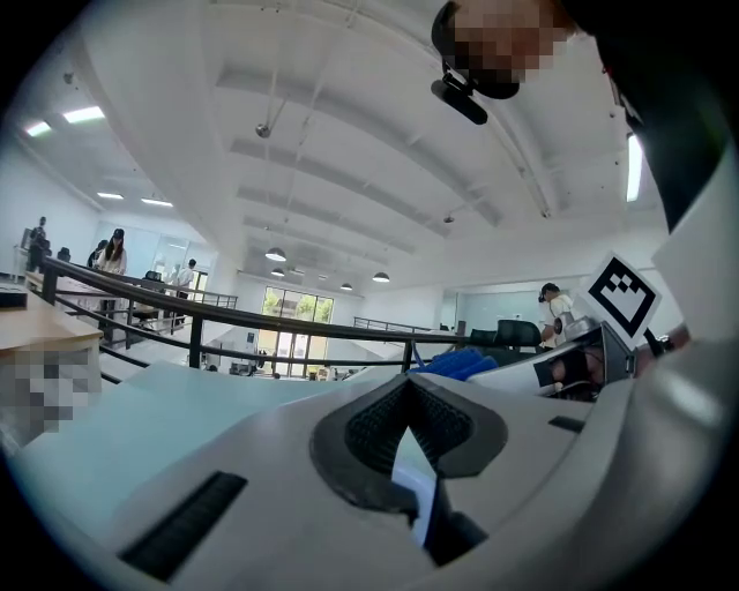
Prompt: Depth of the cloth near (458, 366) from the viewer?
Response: 14.7 cm

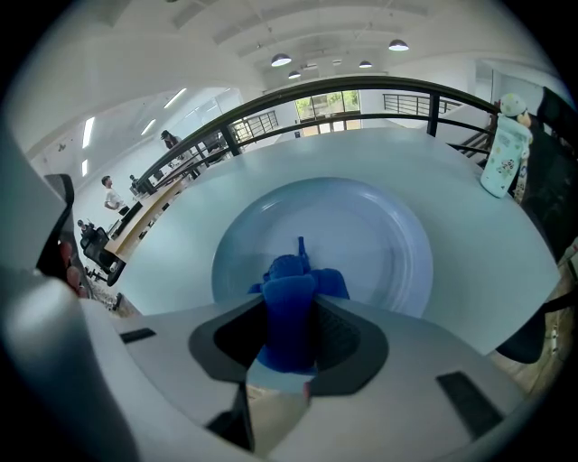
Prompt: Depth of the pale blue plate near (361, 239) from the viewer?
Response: 15.6 cm

